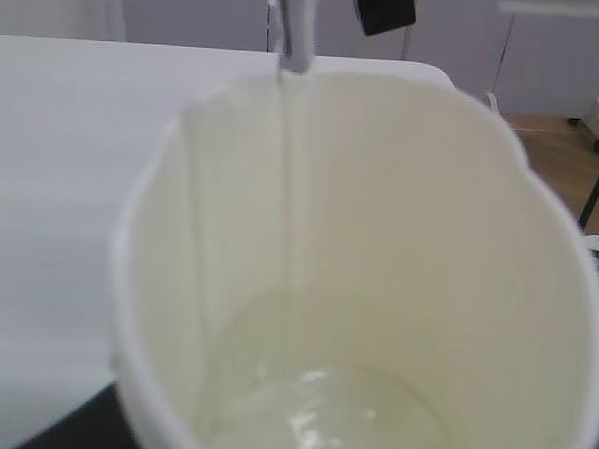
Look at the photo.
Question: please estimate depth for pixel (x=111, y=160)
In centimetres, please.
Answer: 32.4

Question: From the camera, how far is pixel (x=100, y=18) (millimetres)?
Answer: 1320

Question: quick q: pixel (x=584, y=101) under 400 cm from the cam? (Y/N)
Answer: Y

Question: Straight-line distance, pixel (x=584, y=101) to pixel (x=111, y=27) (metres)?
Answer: 1.603

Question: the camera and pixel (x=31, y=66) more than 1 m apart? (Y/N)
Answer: N

